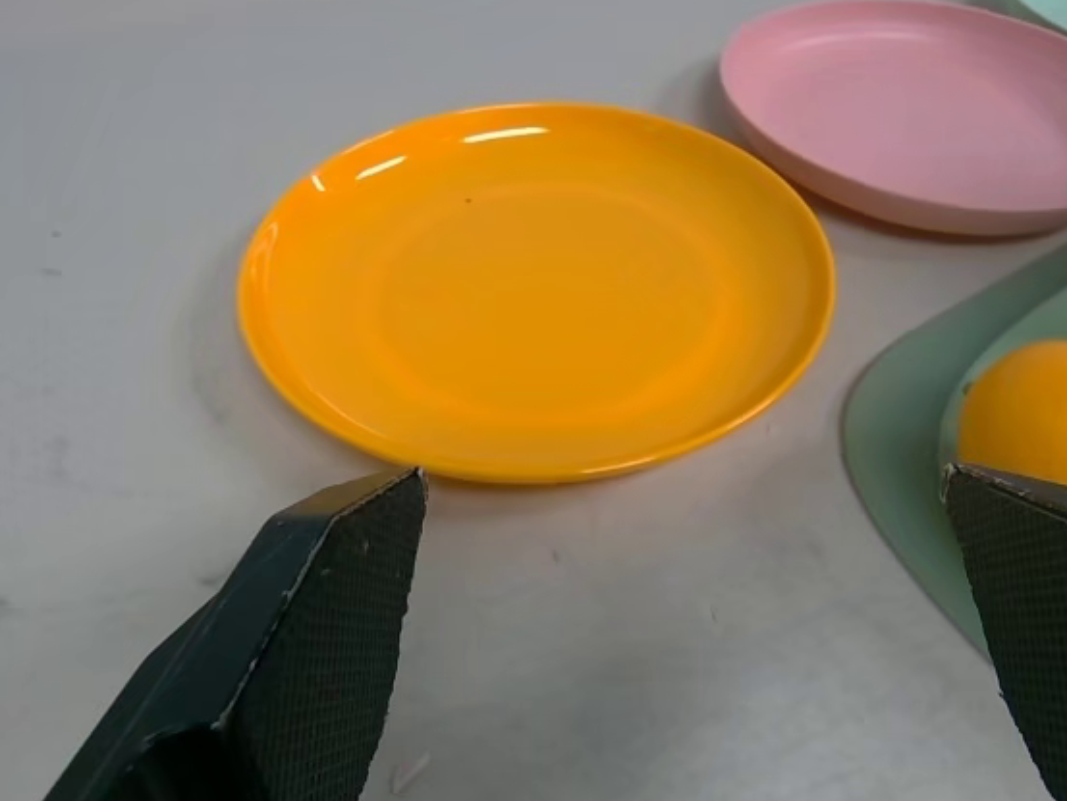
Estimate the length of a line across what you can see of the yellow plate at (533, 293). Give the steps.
Physical size ≈ 19.1 cm
Edges: (240, 293), (834, 293)
Size in pixels = 834 - 240 = 594 px
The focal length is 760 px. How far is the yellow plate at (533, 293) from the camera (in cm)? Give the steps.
Distance from the camera = focal length * physical size / size in pixels = 760 * 19.1 / 594 = 24.4 cm
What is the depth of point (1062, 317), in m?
0.256
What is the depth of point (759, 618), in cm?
19.2
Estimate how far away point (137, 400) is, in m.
0.233
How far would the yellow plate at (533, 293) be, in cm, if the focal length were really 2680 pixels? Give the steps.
Distance from the camera = focal length * physical size / size in pixels = 2680 * 19.1 / 594 = 86.2 cm
